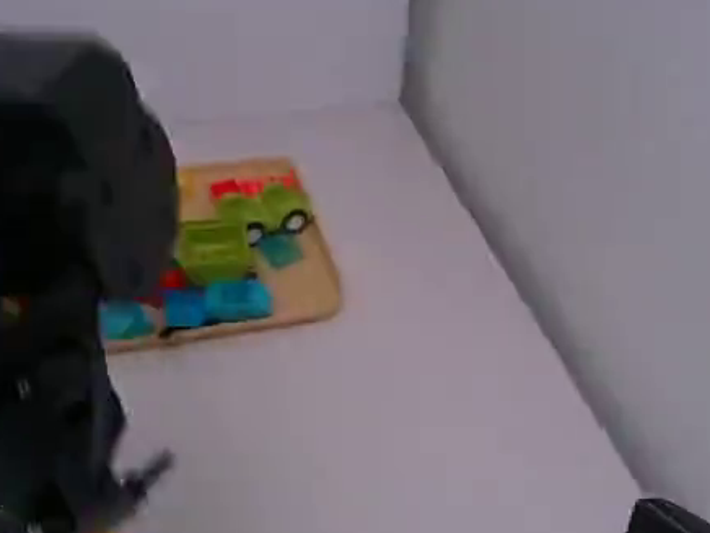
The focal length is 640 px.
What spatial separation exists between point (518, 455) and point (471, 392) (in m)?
0.07

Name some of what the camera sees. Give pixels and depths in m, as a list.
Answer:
- blue block (236, 300): 0.559 m

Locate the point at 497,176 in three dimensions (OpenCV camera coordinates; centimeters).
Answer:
(15.0, -9.4, 69.3)

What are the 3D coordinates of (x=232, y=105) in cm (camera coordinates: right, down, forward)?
(-16.3, -21.3, 85.1)

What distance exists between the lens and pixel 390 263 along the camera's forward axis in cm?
64.9

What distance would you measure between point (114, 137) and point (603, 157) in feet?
1.45

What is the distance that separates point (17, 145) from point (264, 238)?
0.50 m

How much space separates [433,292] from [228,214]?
22.1 centimetres

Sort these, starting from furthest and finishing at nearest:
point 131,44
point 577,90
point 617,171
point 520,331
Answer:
point 131,44 → point 520,331 → point 577,90 → point 617,171

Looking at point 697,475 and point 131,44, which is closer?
point 697,475

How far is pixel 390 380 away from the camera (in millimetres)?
533

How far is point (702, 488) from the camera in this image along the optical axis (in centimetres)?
44.5

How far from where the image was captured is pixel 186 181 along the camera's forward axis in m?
0.72

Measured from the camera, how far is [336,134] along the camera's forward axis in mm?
837

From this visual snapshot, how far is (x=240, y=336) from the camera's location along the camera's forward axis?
22.01 inches

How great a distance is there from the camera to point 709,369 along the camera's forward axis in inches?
16.97

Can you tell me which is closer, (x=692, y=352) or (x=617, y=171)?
(x=692, y=352)

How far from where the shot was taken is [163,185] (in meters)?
0.19
